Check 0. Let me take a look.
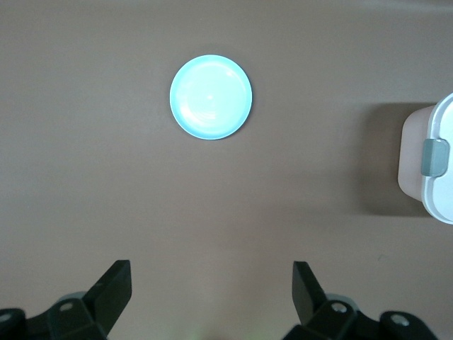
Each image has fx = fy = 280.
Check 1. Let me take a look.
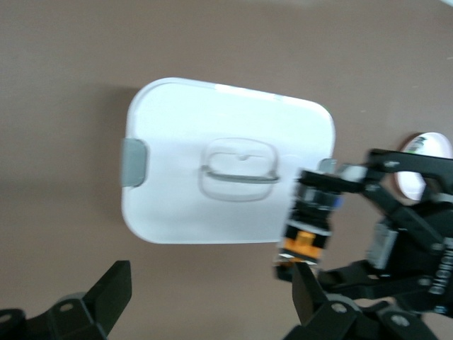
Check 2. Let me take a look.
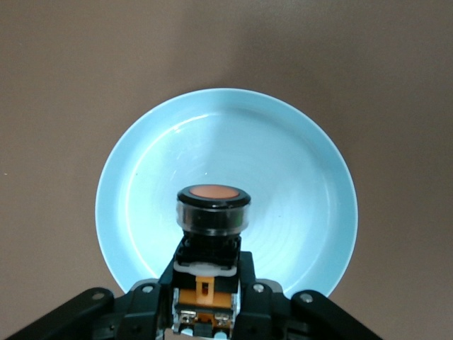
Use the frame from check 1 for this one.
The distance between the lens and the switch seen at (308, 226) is 17.6 centimeters.
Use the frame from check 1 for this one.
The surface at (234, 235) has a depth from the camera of 43.5 centimeters.
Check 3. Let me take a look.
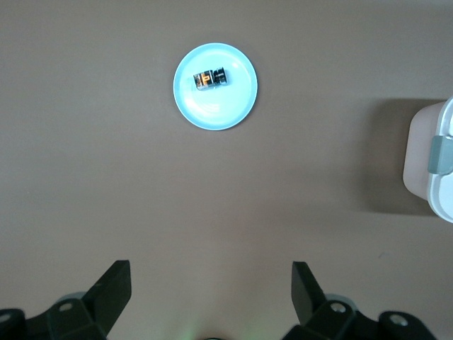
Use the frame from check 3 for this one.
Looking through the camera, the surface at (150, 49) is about 61.4 centimeters away.
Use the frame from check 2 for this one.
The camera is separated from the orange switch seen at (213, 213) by 11.2 centimeters.
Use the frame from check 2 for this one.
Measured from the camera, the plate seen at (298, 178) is 19.8 centimeters away.
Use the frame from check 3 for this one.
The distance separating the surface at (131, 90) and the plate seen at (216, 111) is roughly 20.4 centimeters.
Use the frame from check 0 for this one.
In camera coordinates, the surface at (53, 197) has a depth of 68.5 centimeters.
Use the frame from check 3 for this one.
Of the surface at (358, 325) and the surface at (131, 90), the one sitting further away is the surface at (131, 90).
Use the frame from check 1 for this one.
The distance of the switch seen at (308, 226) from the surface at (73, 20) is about 49.1 centimeters.
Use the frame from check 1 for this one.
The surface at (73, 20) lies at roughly 44.0 centimeters from the camera.
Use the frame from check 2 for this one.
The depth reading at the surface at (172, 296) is 12.6 centimeters.
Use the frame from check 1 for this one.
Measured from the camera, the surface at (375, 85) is 64.3 centimeters away.
